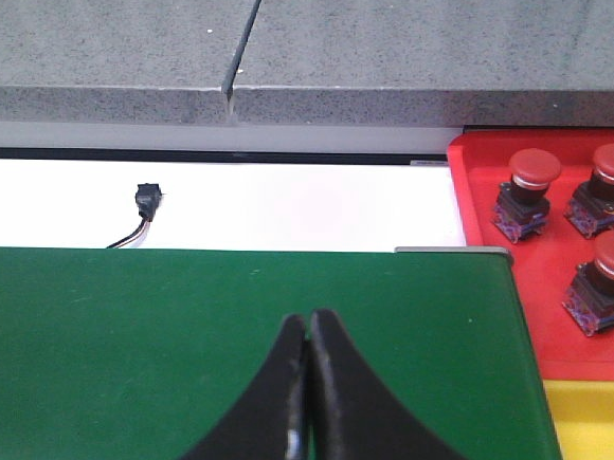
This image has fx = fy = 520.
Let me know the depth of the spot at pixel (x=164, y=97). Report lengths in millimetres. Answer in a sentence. Measured from the camera, the spot at pixel (x=164, y=97) is 472 millimetres away.
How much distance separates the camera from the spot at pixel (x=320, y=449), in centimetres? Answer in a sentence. The depth of the spot at pixel (x=320, y=449) is 9.0 centimetres.
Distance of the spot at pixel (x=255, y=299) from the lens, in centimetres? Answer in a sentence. The camera is separated from the spot at pixel (x=255, y=299) by 33.9 centimetres.
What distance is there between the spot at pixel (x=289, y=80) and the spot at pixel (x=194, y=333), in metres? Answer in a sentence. Measured in 3D, the distance from the spot at pixel (x=289, y=80) to the spot at pixel (x=194, y=333) is 0.250 metres.
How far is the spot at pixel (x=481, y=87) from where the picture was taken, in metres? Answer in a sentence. The camera is separated from the spot at pixel (x=481, y=87) by 0.448 metres.
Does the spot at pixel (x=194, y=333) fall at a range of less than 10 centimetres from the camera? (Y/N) N
